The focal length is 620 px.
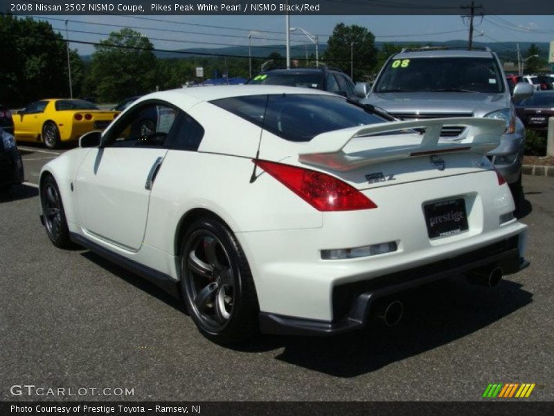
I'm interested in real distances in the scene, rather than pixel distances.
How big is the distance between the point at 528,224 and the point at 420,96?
6.63ft

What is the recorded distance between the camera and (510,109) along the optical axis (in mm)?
7027

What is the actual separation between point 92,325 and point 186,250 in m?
0.88

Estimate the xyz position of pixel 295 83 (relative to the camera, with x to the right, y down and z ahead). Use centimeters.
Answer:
(34, -230, 1145)

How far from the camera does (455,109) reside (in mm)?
6781

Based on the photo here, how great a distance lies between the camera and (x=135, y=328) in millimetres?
3951

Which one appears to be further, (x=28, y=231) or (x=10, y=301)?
(x=28, y=231)

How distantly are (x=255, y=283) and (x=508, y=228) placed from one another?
63.0 inches

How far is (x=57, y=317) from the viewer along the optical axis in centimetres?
418

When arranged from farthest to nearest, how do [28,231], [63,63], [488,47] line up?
1. [63,63]
2. [488,47]
3. [28,231]

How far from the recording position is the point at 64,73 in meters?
78.2

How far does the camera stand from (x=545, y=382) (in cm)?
312

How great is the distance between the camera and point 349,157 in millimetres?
3109

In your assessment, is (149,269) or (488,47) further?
(488,47)

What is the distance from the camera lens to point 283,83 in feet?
37.8

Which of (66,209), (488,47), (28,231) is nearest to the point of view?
(66,209)

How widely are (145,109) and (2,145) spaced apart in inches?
200

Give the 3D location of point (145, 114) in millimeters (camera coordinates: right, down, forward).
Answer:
(-1008, -715, 4754)

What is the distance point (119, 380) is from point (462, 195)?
214 cm

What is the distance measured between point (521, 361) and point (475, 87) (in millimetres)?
5346

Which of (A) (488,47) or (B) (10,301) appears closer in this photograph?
(B) (10,301)

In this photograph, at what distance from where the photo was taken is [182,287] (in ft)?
12.7

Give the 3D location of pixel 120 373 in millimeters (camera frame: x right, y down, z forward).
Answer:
(-840, 888, 3328)
